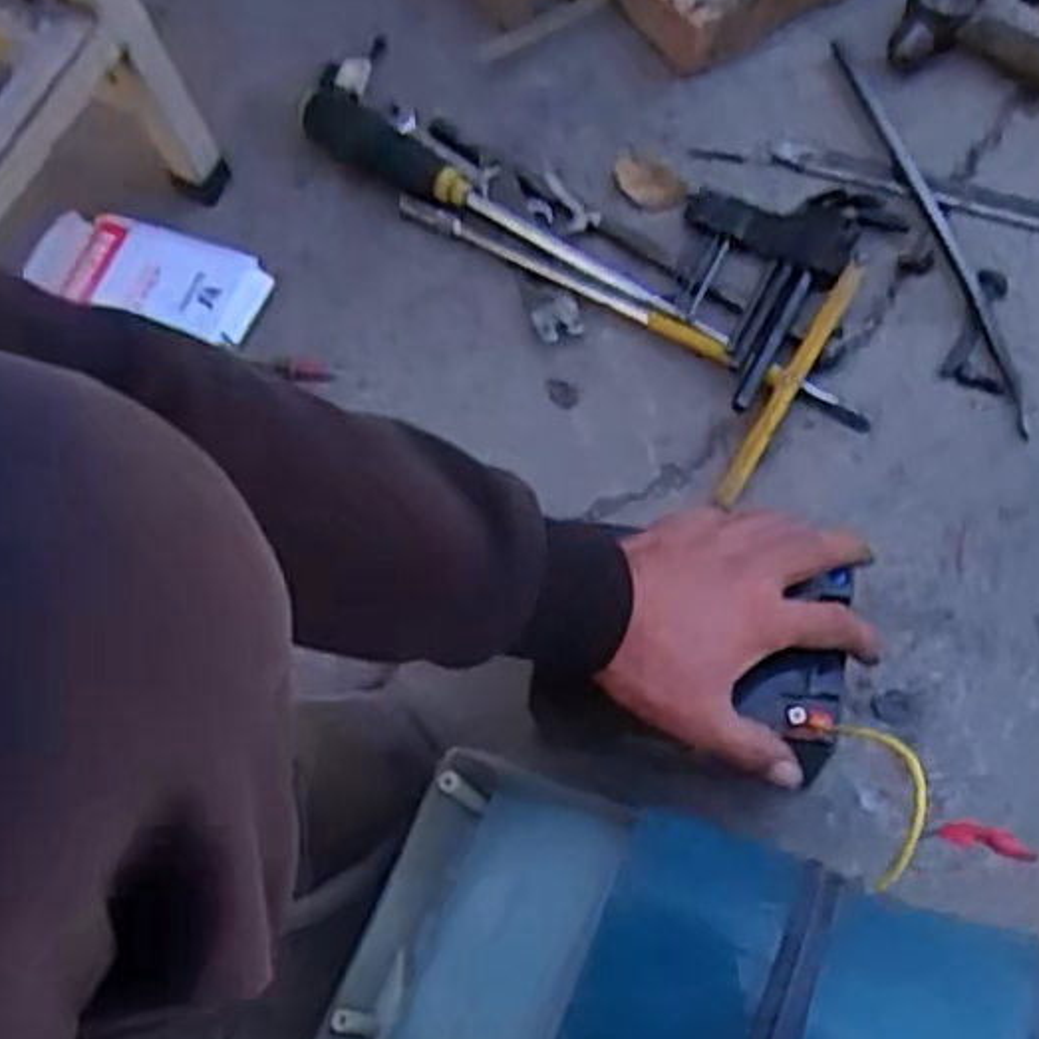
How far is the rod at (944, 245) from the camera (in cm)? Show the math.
Endpoints: (836, 38), (1030, 431)
Actual size ≈ 27.5 cm
Size in pixels = √((1030 - 836)² + (431 - 38)²) = 438 px
Focal length ≈ 1210 px
Depth = focal length × actual size / size in pixels = 1210 × 27.5 / 438 = 76.0 cm
